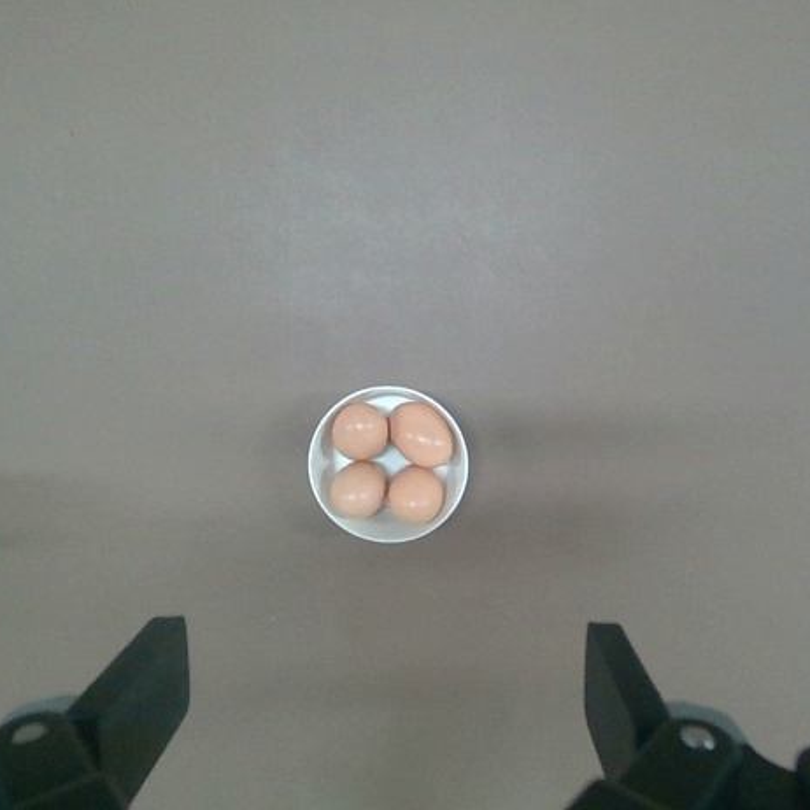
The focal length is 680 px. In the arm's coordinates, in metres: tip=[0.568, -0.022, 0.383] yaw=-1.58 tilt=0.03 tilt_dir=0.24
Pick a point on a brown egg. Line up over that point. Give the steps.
Brown egg: at (419, 432)
Where the gripper would land: (422, 432)
Gap right in the image: about -0.002 m
Gap up in the image: about 0.000 m
Image right, in the arm's axes = (cos(yaw), sin(yaw)) = (cos(-1.58), sin(-1.58)) = (-0.009, -1.000)
Image up, in the arm's axes = (-sin(yaw), cos(yaw)) = (1.000, -0.009)
Move = gap right * image right + gap up * image up = -0.002 * (-0.009, -1.000) + 0.000 * (1.000, -0.009) = (0.000, 0.002) m
Goal = tip + move = (0.568, -0.022) + (0.000, 0.002) = (0.568, -0.020) m
Distance to move = sqrt(0.000^2 + 0.002^2) = 0.002 m
Lined up already (within 0.02 m)? 0.002 < 0.02, so yes
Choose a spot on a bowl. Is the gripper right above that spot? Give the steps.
Bowl: at (381, 528)
Where the gripper would land: (422, 432)
Gap right in the image: about -0.032 m
Gap up in the image: about -0.074 m
Image right, in the arm's axes = (cos(yaw), sin(yaw)) = (cos(-1.58), sin(-1.58)) = (-0.009, -1.000)
Image up, in the arm's axes = (-sin(yaw), cos(yaw)) = (1.000, -0.009)
Move = gap right * image right + gap up * image up = -0.032 * (-0.009, -1.000) + (-0.074) * (1.000, -0.009) = (-0.074, 0.033) m
Goal = tip + move = (0.568, -0.022) + (-0.074, 0.033) = (0.494, 0.011) m
Distance to move = sqrt((-0.074)^2 + 0.033^2) = 0.081 m
Lined up (within 0.02 m)? 0.081 >= 0.02, so no
